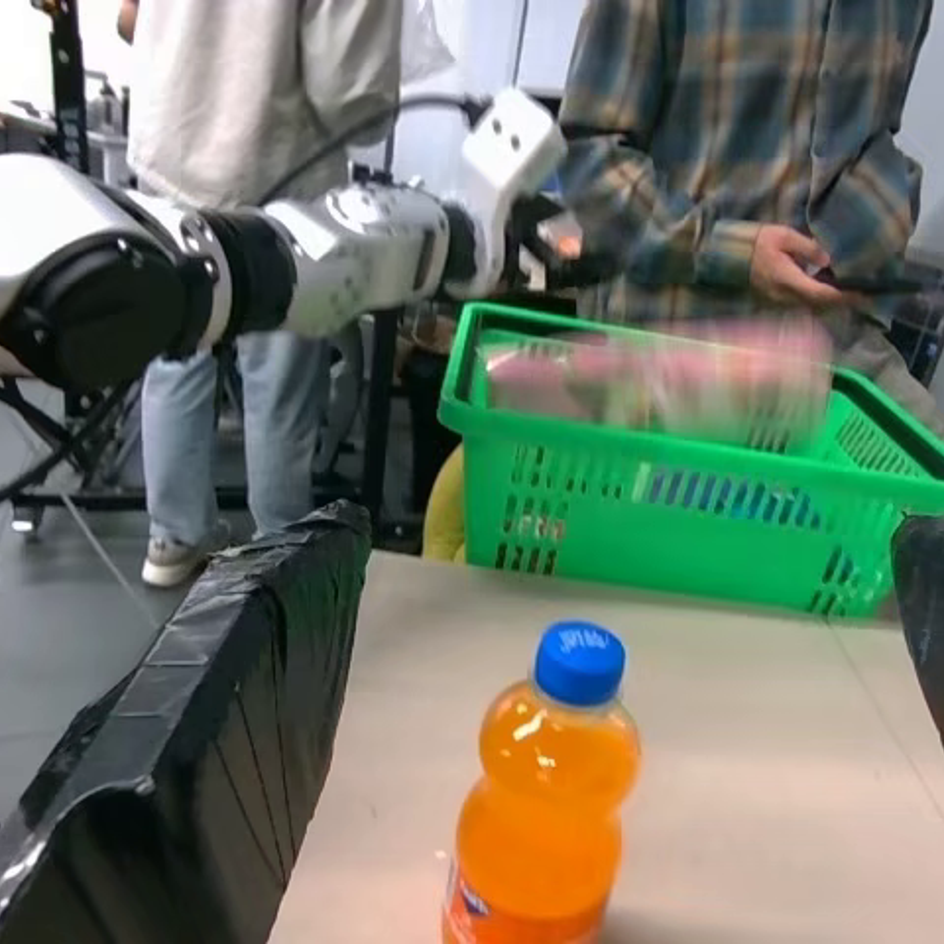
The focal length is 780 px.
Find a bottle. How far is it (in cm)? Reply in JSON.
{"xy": [533, 870], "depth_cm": 26.1}
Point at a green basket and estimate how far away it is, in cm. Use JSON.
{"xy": [579, 500], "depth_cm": 56.5}
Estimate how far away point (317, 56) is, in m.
1.05
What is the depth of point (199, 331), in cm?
32.8
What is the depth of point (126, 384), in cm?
30.8
